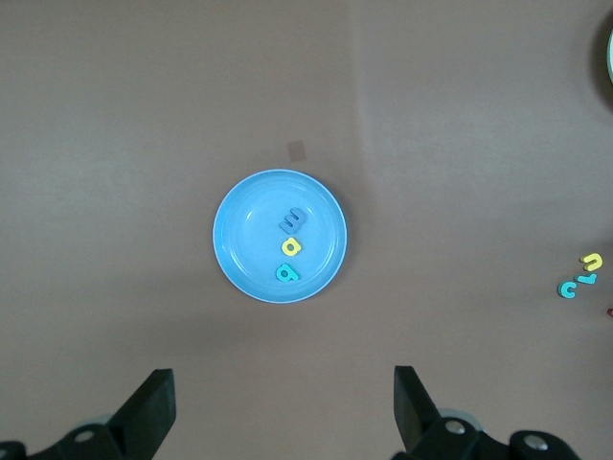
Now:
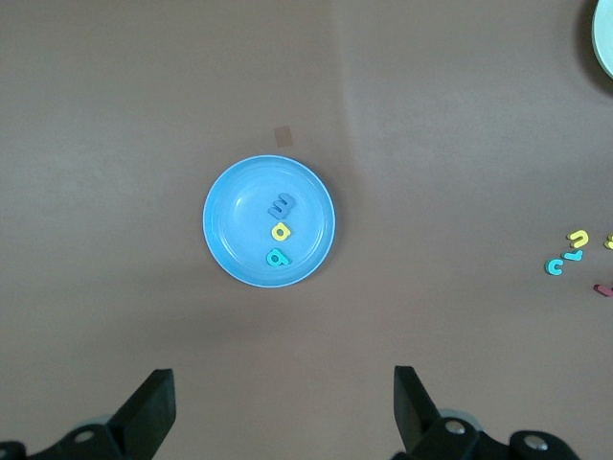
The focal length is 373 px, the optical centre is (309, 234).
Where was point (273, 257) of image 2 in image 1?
[282, 272]
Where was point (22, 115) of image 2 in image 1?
[35, 122]
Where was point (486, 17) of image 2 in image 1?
[502, 39]
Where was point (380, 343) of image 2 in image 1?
[389, 363]
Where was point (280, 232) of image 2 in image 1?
[290, 247]
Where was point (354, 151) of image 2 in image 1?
[368, 168]
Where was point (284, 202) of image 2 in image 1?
[296, 217]
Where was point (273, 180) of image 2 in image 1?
[285, 194]
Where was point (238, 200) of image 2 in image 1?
[249, 214]
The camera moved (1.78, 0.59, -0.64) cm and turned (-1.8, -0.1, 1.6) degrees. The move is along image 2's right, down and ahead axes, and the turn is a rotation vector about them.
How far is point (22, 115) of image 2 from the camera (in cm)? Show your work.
Same point in image 1: (35, 122)
Lens distortion: small
With the camera's turn undone = (35, 122) rotated by (1.8, 0.1, -1.6) degrees = (30, 117)
Disparity in x = 30 - 22 = 8 px, too small to triangulate
Depth by eye ≈ 57.6 cm
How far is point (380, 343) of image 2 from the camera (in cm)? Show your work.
Same point in image 1: (389, 363)
Lens distortion: small
With the camera's turn undone = (389, 363) rotated by (1.8, 0.1, -1.6) degrees = (392, 348)
Disparity in x = 392 - 380 = 12 px
Pixels from centre = 392 - 309 = 83 px
Depth = (focal length × move right - pixels from centre × move ahead) / disparity = (373 × 1.78 - 83 × (-0.64)) / 12 = (663.94 - (-53.12)) / 12 = 717.06 / 12 = 59.8 cm
